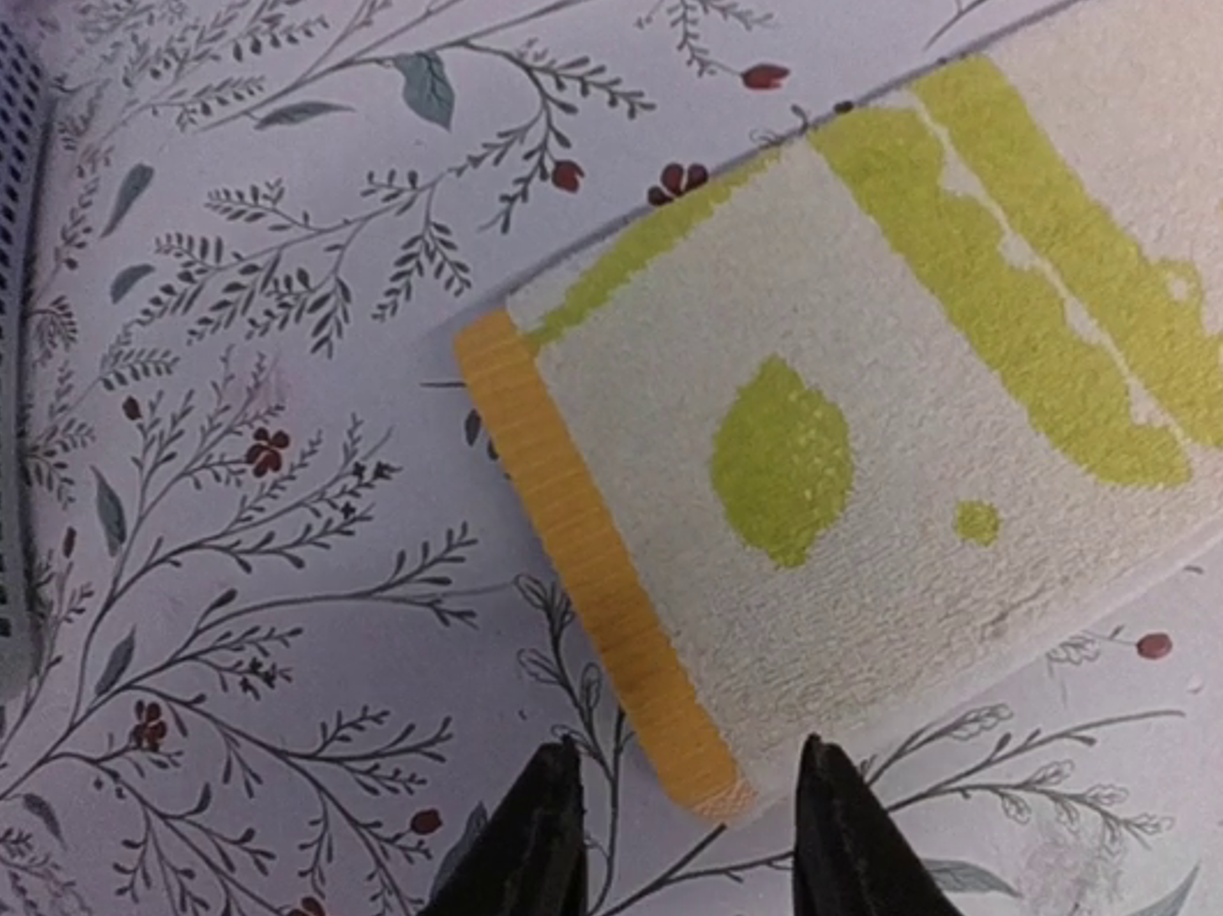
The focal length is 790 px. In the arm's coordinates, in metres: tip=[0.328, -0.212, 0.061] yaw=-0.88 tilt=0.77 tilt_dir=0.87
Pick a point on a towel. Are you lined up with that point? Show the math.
Towel: pixel (928, 384)
Spot straight below the gripper: (738, 722)
Error right in the picture: about 0.042 m
Error up in the picture: about 0.069 m
Picture right, in the arm's axes = (cos(yaw), sin(yaw)) = (cos(-0.88), sin(-0.88)) = (0.637, -0.771)
Picture up, in the arm's axes = (-sin(yaw), cos(yaw)) = (0.771, 0.637)
Move = error right * picture right + error up * picture up = 0.042 * (0.637, -0.771) + 0.069 * (0.771, 0.637) = (0.080, 0.012) m
Target = tip + move = (0.328, -0.212) + (0.080, 0.012) = (0.408, -0.200) m
Length of the move = sqrt(0.080^2 + 0.012^2) = 0.081 m
Lined up (within 0.02 m)? 0.081 >= 0.02, so no
